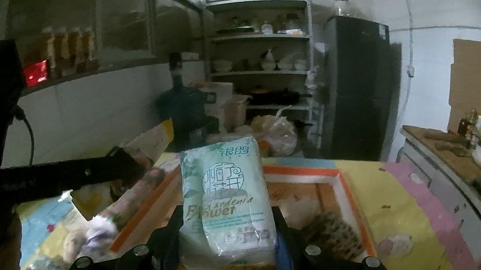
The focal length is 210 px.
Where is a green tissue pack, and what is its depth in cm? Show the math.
Position in the image: (227, 196)
Edge pixels: (183, 211), (269, 198)
Apparent span = √((269 − 183)² + (211 − 198)²) = 87 px
Physical span ≈ 4.5 cm
Depth = focal length × physical span ÷ apparent span = 210 × 4.5 ÷ 87 = 10.9 cm
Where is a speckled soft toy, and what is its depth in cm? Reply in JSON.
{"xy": [330, 236], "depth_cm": 19.5}
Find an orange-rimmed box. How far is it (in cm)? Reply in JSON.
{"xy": [303, 172], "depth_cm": 33.4}
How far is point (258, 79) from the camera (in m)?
2.012
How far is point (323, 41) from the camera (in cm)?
175.2
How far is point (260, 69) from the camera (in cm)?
184.6
